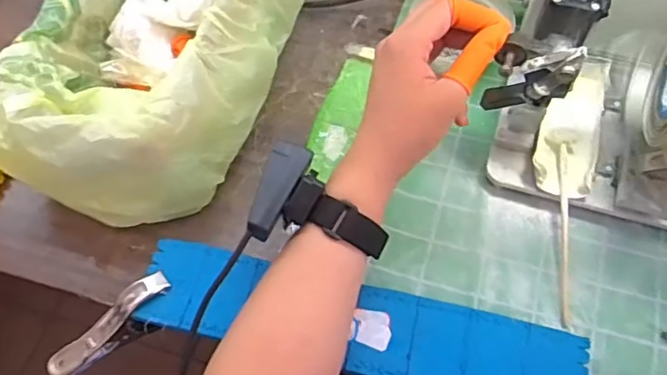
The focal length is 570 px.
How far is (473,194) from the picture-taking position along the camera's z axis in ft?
1.650

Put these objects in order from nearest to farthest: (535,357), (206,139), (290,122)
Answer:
(535,357), (206,139), (290,122)

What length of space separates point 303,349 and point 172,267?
0.480 feet

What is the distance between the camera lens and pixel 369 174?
0.401 m

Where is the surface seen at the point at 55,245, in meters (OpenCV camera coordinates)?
(-0.240, 0.051, 0.493)

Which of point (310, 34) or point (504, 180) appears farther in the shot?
point (310, 34)

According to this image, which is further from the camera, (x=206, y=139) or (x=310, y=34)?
(x=310, y=34)

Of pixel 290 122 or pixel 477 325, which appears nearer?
pixel 477 325

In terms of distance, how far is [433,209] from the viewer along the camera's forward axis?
0.502 meters

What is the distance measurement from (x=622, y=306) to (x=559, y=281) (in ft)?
0.169

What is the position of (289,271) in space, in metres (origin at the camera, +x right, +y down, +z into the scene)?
(-0.029, 0.056, 0.377)

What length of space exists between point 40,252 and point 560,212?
44.6 centimetres

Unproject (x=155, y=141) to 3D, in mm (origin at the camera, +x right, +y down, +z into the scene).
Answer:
(-134, -34, 433)

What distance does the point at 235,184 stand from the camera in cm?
51.9

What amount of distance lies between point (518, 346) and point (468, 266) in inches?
3.22

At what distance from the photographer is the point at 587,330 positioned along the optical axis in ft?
1.446

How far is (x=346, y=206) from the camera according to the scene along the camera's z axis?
15.53 inches

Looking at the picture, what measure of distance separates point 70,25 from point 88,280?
0.212 meters

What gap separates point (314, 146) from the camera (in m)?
0.520

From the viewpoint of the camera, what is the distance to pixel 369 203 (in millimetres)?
403

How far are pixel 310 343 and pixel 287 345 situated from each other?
0.056 ft

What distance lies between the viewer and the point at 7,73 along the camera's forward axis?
0.434 metres

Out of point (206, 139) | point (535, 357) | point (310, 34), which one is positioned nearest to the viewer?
point (535, 357)
